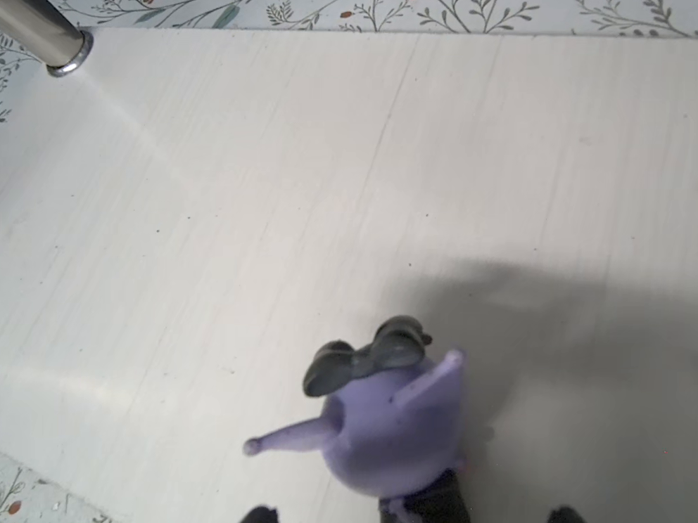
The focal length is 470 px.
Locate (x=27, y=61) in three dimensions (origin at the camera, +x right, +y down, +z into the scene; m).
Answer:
(-0.273, -0.162, 0.452)

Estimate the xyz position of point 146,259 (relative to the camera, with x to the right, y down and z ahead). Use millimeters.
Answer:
(-81, -1, 208)

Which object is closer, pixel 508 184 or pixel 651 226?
pixel 651 226

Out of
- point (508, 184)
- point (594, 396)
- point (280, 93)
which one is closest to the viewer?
point (594, 396)

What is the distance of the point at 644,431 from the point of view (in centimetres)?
11.3

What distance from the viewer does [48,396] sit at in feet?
0.657

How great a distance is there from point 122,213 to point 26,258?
0.170 feet

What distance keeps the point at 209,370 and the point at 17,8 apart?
8.40 inches

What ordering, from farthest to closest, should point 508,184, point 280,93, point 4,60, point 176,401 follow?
point 4,60
point 280,93
point 176,401
point 508,184

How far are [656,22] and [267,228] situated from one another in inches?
8.63

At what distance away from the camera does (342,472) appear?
111mm

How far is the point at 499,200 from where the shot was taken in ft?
0.505

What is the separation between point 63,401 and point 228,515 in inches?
3.39

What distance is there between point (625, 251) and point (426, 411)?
7.8 cm

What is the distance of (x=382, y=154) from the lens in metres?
0.181

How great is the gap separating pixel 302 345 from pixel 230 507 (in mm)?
50

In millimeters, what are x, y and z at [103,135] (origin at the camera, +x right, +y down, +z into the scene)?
(-119, -58, 252)

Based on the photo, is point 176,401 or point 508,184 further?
point 176,401

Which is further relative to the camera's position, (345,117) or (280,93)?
(280,93)

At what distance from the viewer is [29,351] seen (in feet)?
0.702

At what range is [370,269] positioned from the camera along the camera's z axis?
16.4cm

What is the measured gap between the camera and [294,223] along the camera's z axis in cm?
18.5

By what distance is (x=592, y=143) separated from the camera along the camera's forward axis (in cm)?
14.8
